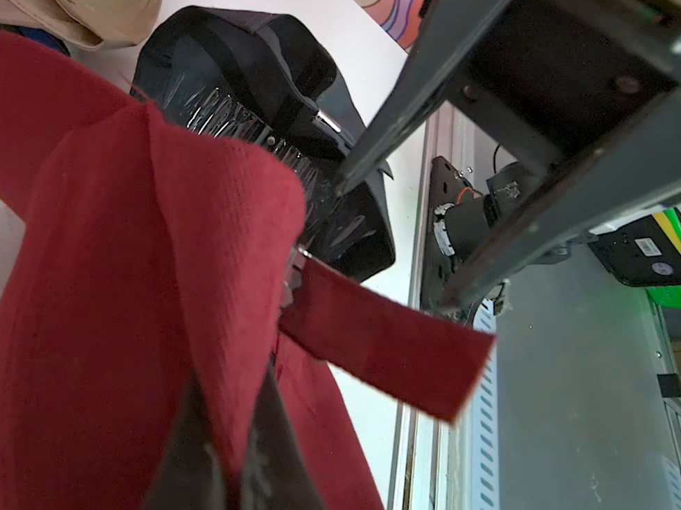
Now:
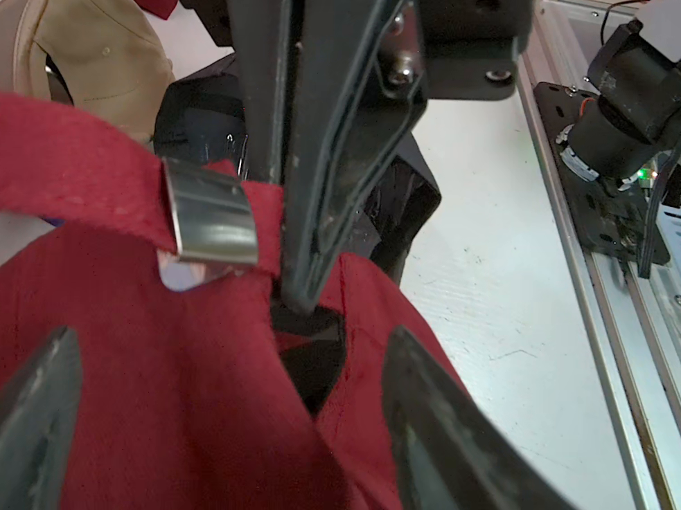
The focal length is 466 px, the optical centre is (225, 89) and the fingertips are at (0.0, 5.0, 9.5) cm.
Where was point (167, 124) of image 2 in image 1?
[159, 40]
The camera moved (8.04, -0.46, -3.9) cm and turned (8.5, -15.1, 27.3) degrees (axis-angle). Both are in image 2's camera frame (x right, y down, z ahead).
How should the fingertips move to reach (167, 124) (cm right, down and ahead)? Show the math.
Match in image 1: (159, 40)
Lens distortion: small
Corrected for the turn = (159, 40) rotated by (-8.5, 15.1, -27.3) degrees = (279, 114)
Shift in x = 279 - 167 = 112 px
Pixels from centre = 279 - 225 = 54 px
Depth = (focal length * move right - pixels from centre * move ahead) / shift = (466 * 8.04 - 54 * (-3.9)) / 112 = (3746.64 - (-210.6)) / 112 = 3957.24 / 112 = 35.3 cm
Right of the camera: about -4.4 cm
Down from the camera: about 2.5 cm
Offset = (right, down, depth) - fingertips = (-4.4, 2.5, 35.3) - (0.0, 5.0, 9.5) = (-4.4, -2.5, 25.8) cm
Would the fingertips close on that exact spot? no
